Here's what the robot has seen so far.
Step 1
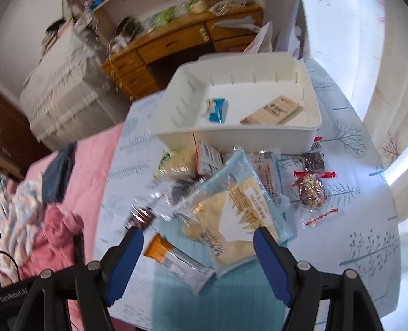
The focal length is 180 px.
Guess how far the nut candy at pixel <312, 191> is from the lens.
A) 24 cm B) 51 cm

A)

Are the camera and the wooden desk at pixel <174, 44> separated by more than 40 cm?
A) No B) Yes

B)

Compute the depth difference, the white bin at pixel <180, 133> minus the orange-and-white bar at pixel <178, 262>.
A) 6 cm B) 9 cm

A)

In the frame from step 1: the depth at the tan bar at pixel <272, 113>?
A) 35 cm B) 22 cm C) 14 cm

A)

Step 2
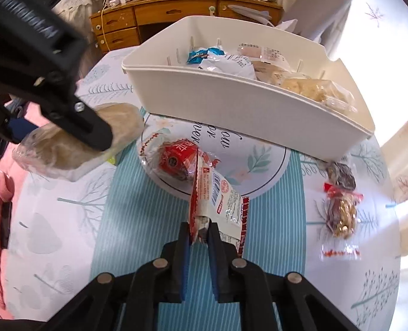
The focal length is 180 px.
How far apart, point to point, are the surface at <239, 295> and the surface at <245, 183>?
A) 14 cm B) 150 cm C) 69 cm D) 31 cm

A)

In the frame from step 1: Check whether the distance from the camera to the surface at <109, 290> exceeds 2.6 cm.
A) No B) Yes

B)

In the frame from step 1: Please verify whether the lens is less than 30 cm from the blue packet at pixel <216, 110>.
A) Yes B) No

B)

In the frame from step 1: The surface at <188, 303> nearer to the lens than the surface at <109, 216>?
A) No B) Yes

B)

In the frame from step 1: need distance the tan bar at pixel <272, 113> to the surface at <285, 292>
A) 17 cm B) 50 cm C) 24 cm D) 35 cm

D)

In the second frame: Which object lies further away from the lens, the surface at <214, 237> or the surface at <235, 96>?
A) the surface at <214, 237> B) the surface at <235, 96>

B)

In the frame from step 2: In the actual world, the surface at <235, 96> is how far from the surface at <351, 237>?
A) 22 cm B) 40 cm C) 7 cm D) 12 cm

A)

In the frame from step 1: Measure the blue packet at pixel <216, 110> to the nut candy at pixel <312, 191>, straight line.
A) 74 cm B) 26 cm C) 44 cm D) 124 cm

B)

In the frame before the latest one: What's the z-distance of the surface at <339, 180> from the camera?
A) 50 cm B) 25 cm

B)

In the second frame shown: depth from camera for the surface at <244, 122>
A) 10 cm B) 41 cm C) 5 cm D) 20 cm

D)

